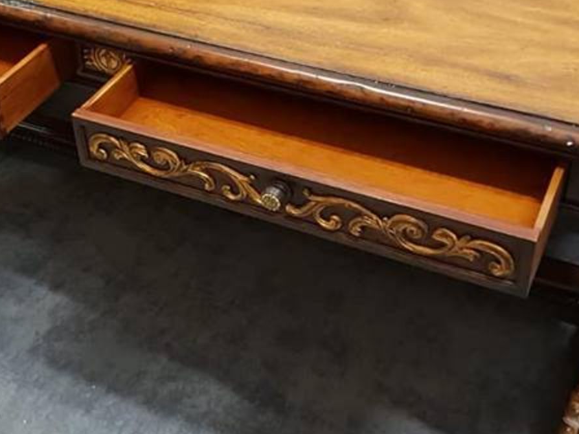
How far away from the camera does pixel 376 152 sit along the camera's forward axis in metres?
0.89

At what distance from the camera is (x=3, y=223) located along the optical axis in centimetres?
147

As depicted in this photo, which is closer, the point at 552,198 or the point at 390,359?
the point at 552,198

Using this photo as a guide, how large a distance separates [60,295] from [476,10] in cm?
76

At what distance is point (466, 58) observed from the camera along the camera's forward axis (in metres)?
0.83

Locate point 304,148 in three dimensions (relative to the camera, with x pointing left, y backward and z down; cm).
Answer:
(-1, -89, -7)

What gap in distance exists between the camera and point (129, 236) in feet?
4.78

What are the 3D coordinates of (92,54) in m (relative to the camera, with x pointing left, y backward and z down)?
(0.21, -0.96, -0.17)

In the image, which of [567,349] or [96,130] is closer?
[96,130]

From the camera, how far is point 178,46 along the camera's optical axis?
2.81 feet

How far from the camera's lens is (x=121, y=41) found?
34.6 inches

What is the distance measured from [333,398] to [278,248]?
285 millimetres

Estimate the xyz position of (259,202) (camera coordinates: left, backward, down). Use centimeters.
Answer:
(3, -84, -1)

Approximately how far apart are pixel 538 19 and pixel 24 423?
0.79 meters

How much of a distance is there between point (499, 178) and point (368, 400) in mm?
465

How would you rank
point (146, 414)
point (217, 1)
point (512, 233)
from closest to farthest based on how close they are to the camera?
point (512, 233)
point (217, 1)
point (146, 414)

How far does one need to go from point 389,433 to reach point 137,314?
0.39 metres

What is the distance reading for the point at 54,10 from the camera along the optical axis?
90 cm

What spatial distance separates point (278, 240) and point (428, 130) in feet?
1.85

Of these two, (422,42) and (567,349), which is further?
(567,349)

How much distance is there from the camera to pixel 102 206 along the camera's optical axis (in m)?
1.51

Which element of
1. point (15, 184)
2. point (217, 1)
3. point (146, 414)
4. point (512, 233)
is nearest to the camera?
point (512, 233)

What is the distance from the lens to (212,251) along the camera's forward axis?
1432 mm
